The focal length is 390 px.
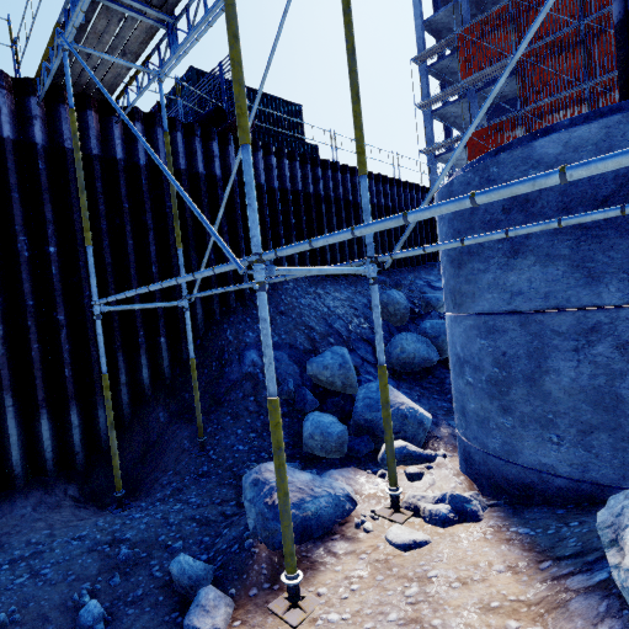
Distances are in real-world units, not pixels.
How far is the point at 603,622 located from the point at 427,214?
214 cm

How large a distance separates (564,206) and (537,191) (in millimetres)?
264

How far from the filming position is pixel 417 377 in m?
9.66

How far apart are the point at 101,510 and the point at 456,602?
6.27 m

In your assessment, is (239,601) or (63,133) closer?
(239,601)

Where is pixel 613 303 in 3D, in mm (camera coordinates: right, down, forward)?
(2394, -83, 3357)

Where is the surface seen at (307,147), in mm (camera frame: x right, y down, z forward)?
(-408, -7589, 18157)

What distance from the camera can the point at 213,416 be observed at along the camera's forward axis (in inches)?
310

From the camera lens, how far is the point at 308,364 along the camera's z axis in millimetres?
8233

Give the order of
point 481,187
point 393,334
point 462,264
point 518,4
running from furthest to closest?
point 518,4 > point 393,334 > point 462,264 > point 481,187

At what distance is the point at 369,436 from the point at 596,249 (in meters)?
4.24

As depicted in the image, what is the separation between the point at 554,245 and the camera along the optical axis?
3580 mm

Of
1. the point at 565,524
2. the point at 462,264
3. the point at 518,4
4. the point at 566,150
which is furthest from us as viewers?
the point at 518,4

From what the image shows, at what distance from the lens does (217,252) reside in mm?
10127

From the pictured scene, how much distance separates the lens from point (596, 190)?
3377 millimetres

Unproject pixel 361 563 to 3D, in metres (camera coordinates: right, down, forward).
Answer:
(0.41, 2.22, 3.49)

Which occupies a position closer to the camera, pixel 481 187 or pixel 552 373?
pixel 552 373

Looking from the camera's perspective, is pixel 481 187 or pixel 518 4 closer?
pixel 481 187

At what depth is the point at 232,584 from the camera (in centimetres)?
355

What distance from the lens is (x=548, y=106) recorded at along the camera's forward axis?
95.8ft

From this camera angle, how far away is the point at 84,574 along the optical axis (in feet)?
13.7

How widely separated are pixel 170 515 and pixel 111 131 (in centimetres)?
774

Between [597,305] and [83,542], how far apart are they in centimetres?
631
